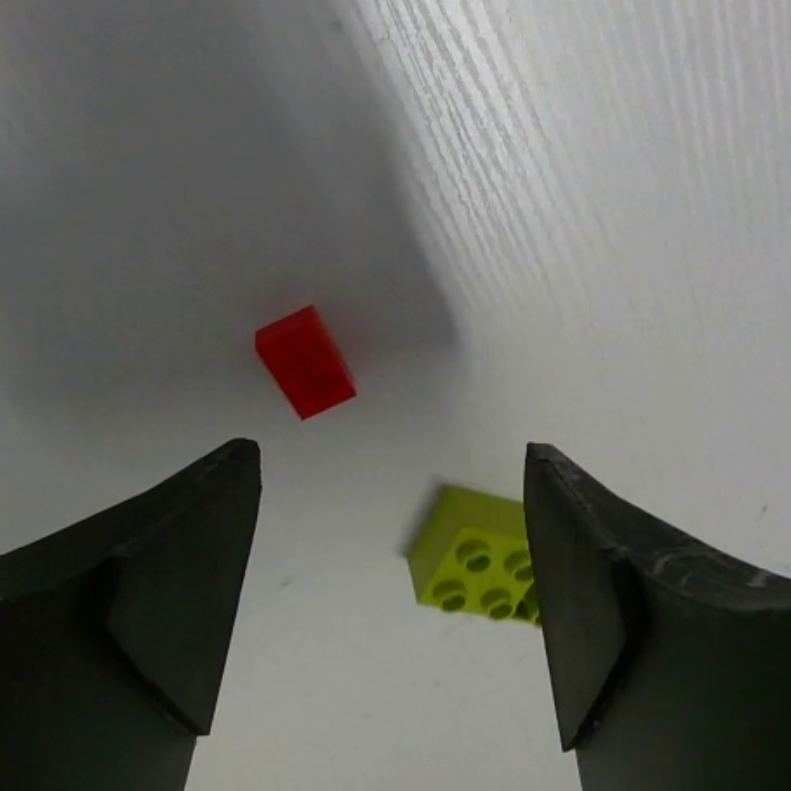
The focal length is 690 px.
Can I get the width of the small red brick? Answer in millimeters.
17 millimeters

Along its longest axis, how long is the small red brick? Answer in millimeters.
I'd put the small red brick at 25 millimeters.

